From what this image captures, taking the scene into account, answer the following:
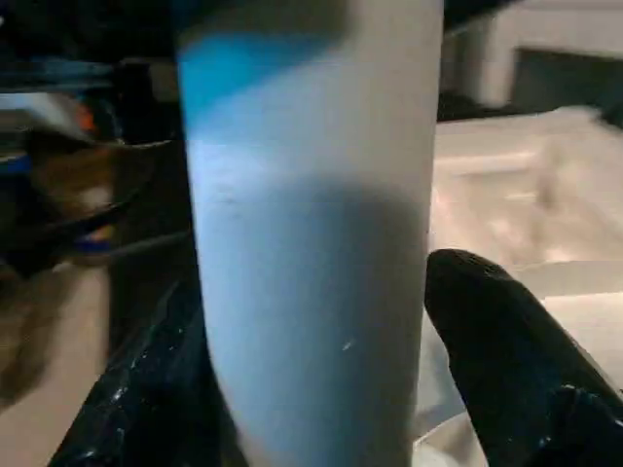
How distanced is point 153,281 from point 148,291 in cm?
1.2

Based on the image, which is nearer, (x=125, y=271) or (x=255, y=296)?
(x=255, y=296)

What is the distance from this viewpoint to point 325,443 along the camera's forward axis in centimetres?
7.3

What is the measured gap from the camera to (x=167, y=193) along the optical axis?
466 millimetres

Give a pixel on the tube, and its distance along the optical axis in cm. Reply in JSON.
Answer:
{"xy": [311, 244], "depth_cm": 6.1}

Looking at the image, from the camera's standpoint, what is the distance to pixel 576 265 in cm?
31.3

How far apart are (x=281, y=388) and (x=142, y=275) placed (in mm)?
312

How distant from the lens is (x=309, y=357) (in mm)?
67

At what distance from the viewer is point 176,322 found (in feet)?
0.231

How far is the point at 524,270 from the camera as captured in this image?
0.311 metres

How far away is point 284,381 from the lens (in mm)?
69

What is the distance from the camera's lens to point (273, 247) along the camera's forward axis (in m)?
0.061

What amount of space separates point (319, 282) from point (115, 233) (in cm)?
39.6

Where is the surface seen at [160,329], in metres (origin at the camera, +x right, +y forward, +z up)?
(-0.027, 0.069, -0.016)

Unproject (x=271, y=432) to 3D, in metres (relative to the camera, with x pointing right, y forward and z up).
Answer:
(-0.008, 0.072, -0.037)

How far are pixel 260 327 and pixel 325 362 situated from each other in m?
0.013
